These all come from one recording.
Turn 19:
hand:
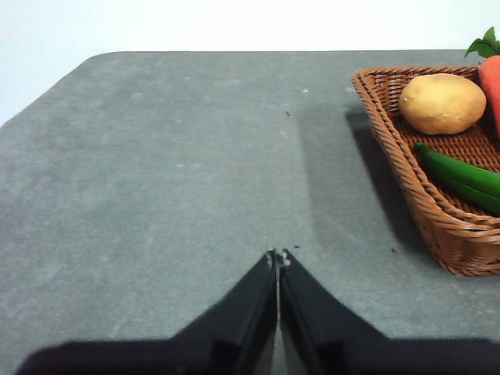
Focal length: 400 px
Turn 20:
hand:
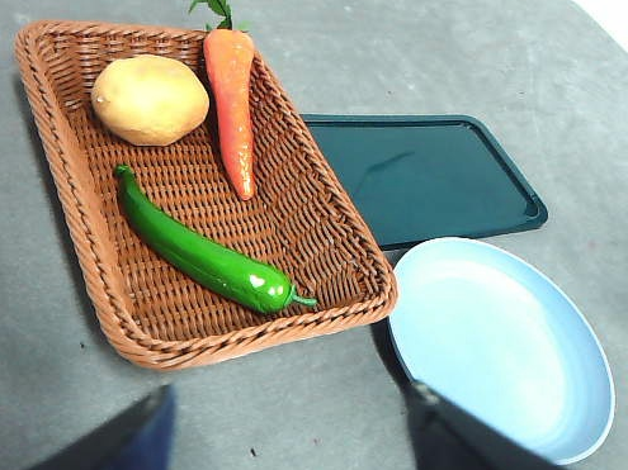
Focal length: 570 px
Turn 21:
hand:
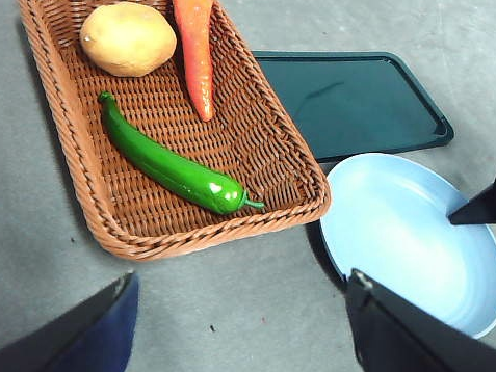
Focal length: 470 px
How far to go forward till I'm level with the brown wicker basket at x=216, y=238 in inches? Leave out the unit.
7.0

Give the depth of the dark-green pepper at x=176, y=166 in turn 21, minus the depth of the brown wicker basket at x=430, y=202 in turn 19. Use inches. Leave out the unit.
4.6

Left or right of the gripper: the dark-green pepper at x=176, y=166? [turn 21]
left

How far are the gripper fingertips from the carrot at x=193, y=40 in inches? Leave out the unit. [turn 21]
14.1

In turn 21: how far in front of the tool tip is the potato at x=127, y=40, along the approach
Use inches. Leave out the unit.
12.0

